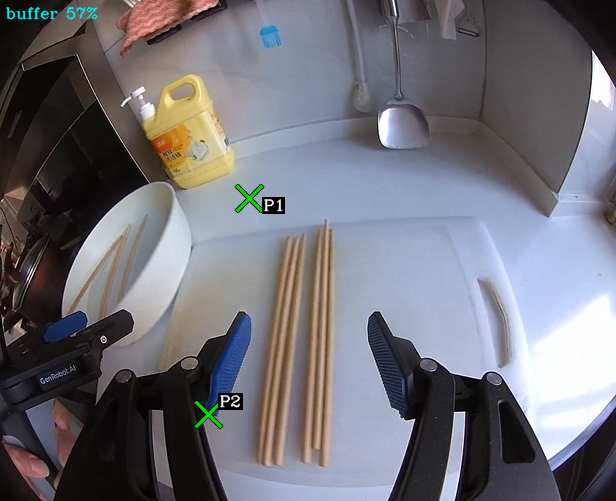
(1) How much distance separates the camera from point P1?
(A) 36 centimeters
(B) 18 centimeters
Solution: (A) 36 centimeters
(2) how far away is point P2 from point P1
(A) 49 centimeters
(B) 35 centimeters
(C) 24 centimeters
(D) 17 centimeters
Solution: (B) 35 centimeters
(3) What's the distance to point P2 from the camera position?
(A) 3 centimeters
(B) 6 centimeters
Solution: (B) 6 centimeters
